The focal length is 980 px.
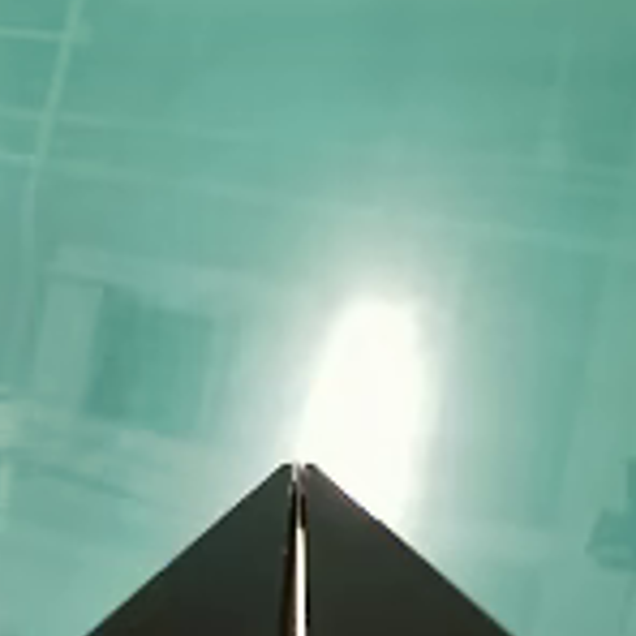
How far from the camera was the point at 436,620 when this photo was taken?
114 mm

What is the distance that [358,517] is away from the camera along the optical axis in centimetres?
14.6

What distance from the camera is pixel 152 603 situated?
11.2 centimetres

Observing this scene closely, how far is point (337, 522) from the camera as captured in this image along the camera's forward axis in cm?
14.5

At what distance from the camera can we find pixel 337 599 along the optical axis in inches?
5.34

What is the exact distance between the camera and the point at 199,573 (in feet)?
0.39

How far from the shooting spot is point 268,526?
138 mm
